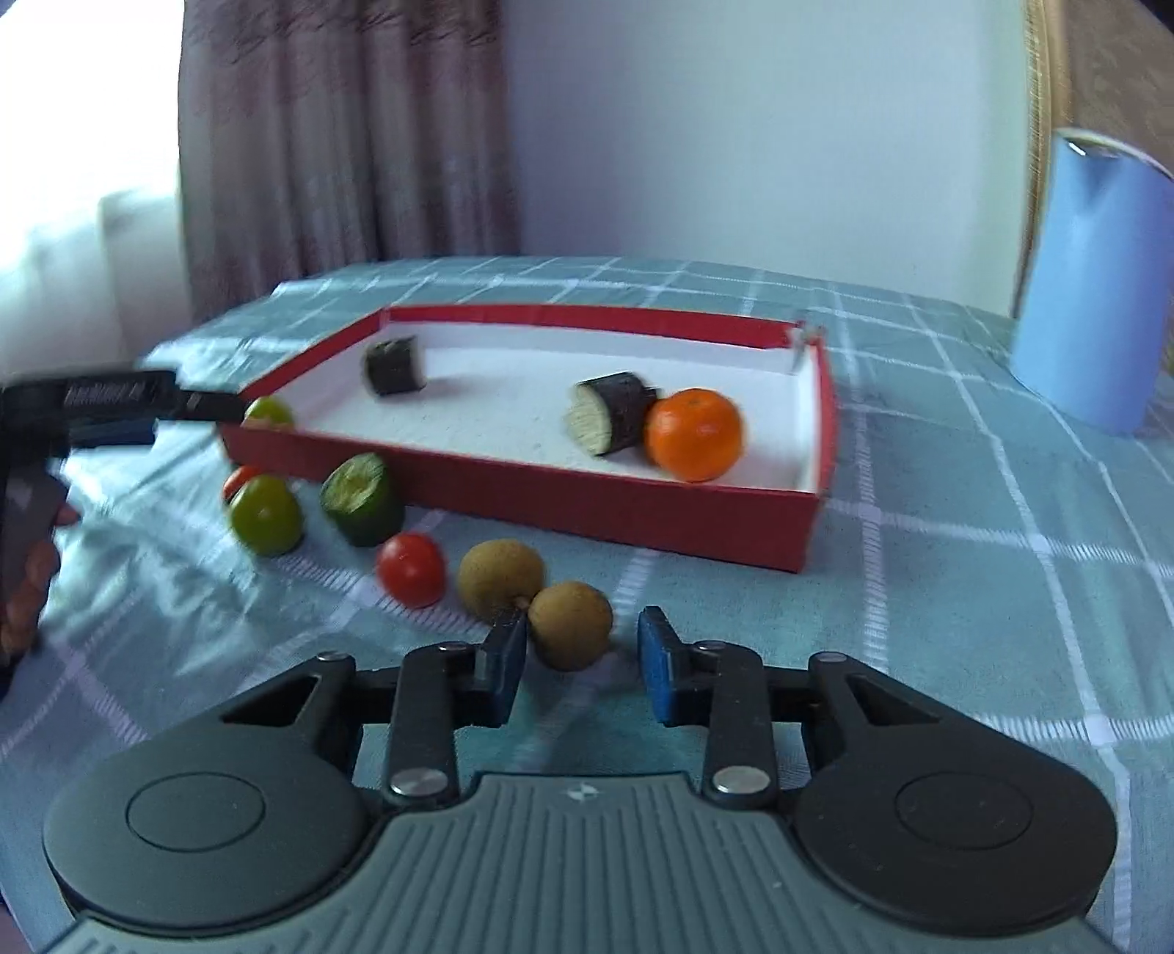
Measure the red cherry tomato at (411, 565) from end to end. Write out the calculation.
Real span ≈ 2.7 cm
Edge pixels: (411, 531), (411, 608)
Span in the image = 608 - 531 = 77 px
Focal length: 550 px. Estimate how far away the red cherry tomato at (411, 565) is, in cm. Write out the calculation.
Depth = focal length × real span / span in the image = 550 × 2.7 / 77 = 19.3 cm
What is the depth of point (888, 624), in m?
0.165
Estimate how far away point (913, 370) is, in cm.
34.7
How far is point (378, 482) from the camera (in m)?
0.205
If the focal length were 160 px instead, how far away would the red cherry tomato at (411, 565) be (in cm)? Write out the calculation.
Depth = focal length × real span / span in the image = 160 × 2.7 / 77 = 5.6 cm
